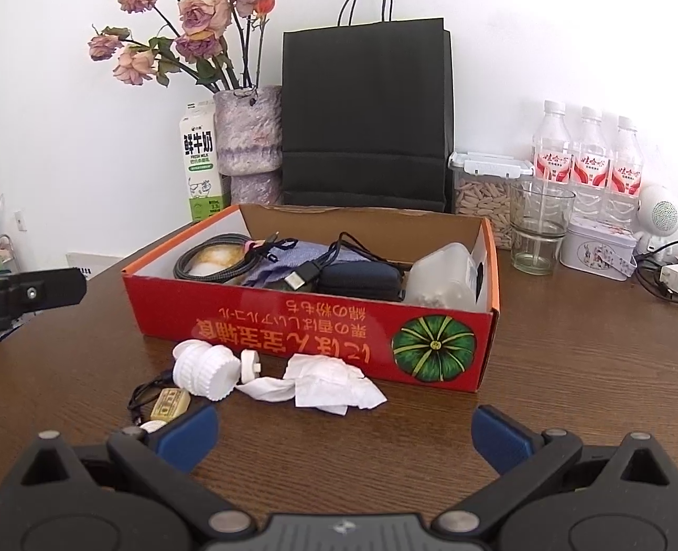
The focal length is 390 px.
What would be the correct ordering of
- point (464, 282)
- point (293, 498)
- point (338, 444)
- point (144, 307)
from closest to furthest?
point (293, 498) → point (338, 444) → point (464, 282) → point (144, 307)

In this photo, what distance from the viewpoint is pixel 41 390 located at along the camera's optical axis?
28.2 centimetres

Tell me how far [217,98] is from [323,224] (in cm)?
30.6

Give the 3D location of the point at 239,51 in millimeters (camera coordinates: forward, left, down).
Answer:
(592, 175, -401)

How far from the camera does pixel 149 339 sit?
0.35 meters

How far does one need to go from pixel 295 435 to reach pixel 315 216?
31.3 cm

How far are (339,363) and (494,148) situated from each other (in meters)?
0.47

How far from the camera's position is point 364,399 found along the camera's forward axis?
10.17 inches

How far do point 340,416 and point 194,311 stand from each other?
154 millimetres

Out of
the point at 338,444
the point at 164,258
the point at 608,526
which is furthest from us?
the point at 164,258

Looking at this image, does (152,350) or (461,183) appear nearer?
(152,350)

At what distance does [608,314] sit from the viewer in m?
0.36

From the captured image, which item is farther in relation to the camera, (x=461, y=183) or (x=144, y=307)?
(x=461, y=183)

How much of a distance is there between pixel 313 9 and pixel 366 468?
0.69 meters

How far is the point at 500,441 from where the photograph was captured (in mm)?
99

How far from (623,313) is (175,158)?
34.89 inches

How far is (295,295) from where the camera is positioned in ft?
0.90

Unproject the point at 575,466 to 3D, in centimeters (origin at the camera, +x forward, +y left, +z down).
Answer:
(7.0, -5.5, 4.3)

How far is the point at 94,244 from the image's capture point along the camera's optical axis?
3.466ft

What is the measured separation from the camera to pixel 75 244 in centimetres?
110.2

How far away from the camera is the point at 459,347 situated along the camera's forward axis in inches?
10.05

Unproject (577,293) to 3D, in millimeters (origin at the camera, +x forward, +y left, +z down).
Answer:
(405, -286, 16)

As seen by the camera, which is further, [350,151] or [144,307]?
[350,151]
